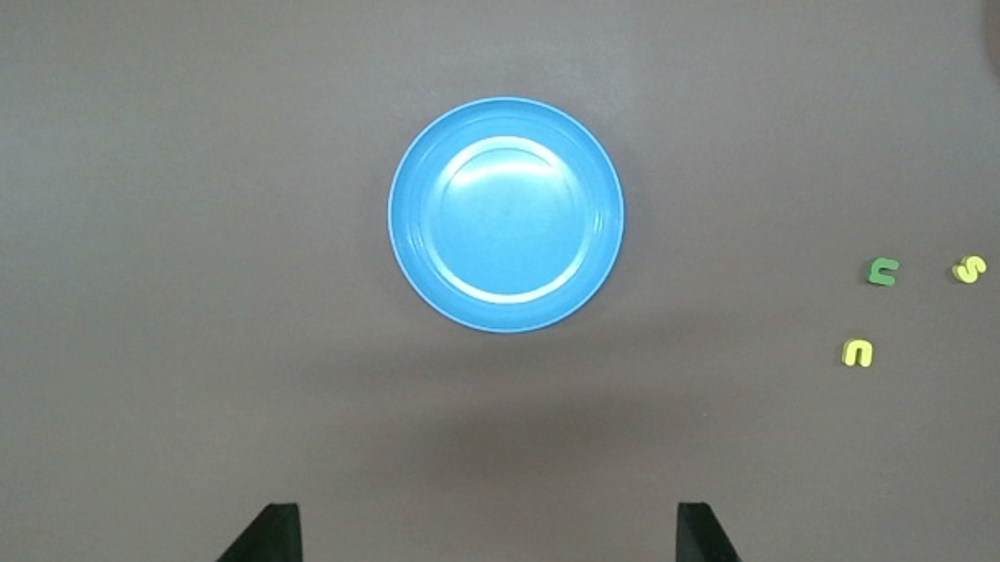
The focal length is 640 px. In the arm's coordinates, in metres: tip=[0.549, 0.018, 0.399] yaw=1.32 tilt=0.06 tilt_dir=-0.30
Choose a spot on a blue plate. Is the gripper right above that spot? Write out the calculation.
Blue plate: pixel (505, 207)
Going straight down, the gripper lands at: (521, 283)
Gap right in the image ≈ -0.012 m
Gap up in the image ≈ 0.066 m
Image right, in the arm's axes = (cos(yaw), sin(yaw)) = (cos(1.32), sin(1.32)) = (0.248, 0.969)
Image up, in the arm's axes = (-sin(yaw), cos(yaw)) = (-0.969, 0.248)
Move = gap right × image right + gap up × image up = -0.012 × (0.248, 0.969) + 0.066 × (-0.969, 0.248) = (-0.067, 0.005) m
New position = tip + move = (0.549, 0.018) + (-0.067, 0.005) = (0.482, 0.023) m
Length of the move = √((-0.067)² + 0.005²) = 0.067 m
Lined up (within 0.02 m)? 0.067 ≥ 0.02, so no
